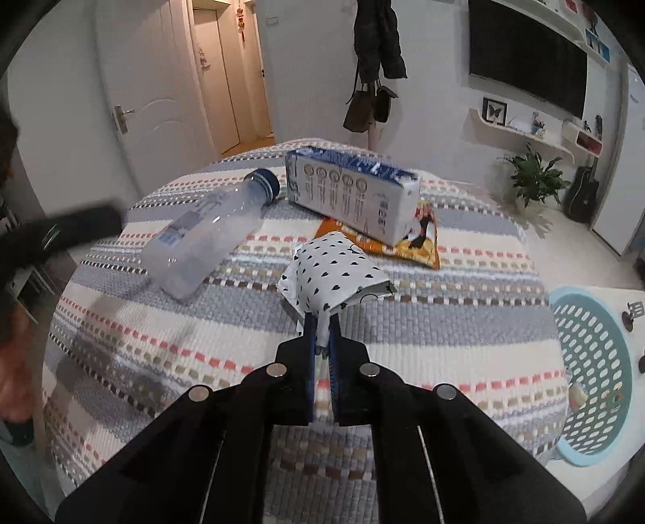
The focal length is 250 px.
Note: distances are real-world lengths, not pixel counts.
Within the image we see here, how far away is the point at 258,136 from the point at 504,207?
3.08 m

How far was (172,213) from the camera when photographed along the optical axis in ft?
0.95

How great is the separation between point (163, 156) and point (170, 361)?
6.227ft

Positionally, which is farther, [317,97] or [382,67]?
[317,97]

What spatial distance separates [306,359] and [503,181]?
2.10 metres

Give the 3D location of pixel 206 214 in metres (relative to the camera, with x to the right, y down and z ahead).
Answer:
(-0.101, -0.041, 0.197)

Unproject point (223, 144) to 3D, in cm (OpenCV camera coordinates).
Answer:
(-121.0, -144.1, 263.2)

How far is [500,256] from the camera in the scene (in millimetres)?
196

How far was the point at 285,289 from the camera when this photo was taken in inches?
6.19

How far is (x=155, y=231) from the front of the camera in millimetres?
264

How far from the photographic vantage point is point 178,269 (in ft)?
0.56

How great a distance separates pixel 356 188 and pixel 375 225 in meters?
0.04

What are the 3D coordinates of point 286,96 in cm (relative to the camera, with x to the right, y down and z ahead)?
(-24.8, -114.7, 143.3)

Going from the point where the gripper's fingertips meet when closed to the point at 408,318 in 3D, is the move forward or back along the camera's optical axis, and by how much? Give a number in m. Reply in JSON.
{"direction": "forward", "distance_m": 0.037}

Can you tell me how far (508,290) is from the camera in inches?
6.68

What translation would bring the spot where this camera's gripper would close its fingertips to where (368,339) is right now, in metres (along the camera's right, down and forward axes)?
(0.030, 0.015, 0.029)

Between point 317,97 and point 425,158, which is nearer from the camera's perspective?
point 317,97

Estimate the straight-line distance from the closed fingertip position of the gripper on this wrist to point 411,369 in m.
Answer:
0.07

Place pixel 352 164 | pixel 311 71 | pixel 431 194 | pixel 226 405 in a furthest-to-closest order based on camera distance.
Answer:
1. pixel 311 71
2. pixel 431 194
3. pixel 352 164
4. pixel 226 405

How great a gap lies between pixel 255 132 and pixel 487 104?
2851 millimetres

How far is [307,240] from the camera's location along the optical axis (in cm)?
22.8

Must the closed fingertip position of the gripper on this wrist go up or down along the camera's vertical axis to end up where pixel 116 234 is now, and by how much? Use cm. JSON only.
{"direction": "up", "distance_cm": 4.9}

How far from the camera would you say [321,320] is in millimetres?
117

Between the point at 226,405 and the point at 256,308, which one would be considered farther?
the point at 256,308

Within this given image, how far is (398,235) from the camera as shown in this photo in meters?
0.20

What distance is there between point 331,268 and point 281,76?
1764 mm

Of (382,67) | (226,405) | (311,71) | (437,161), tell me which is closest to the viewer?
(226,405)
